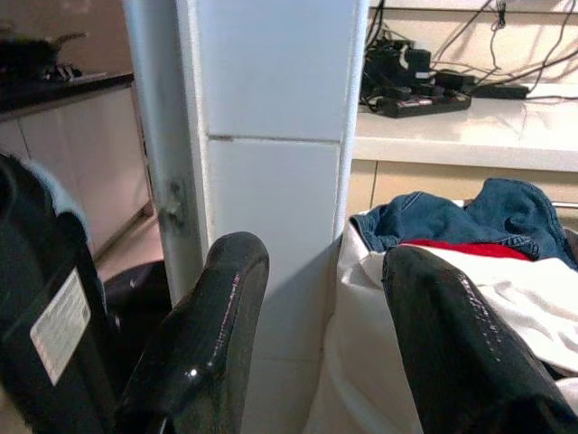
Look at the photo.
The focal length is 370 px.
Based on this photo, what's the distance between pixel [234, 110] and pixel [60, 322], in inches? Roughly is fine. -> 8 inches.
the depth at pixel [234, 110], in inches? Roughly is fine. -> 13 inches.
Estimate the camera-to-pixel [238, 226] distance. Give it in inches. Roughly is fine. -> 15 inches.
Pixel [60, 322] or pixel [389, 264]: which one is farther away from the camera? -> Pixel [60, 322].
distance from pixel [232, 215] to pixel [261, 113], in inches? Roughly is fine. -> 4 inches.
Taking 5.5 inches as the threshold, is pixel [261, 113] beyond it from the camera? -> Yes.
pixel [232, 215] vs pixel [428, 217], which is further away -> Pixel [428, 217].
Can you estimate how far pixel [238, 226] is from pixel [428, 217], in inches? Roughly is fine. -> 9 inches.
